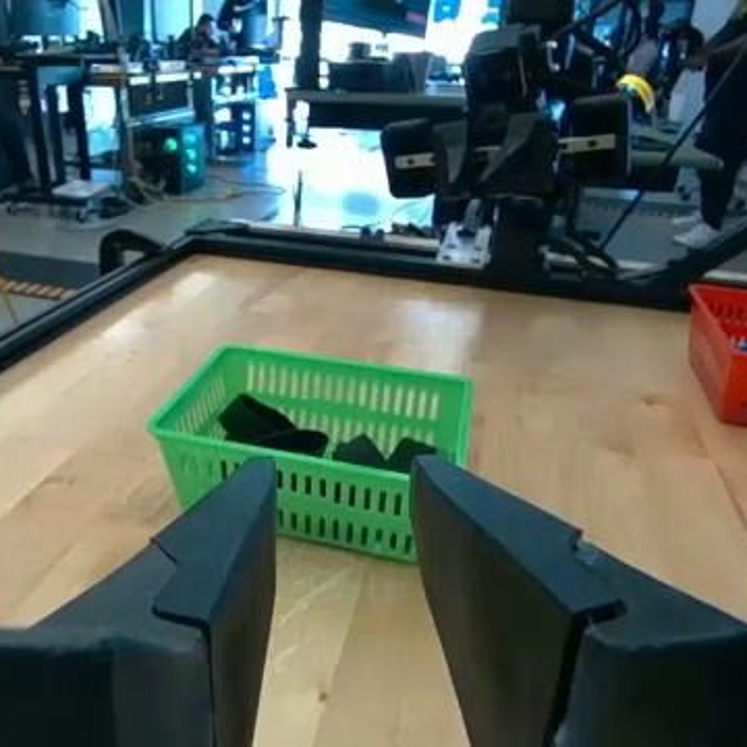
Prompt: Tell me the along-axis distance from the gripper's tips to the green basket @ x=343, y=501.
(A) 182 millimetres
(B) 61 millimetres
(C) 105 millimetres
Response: (A)

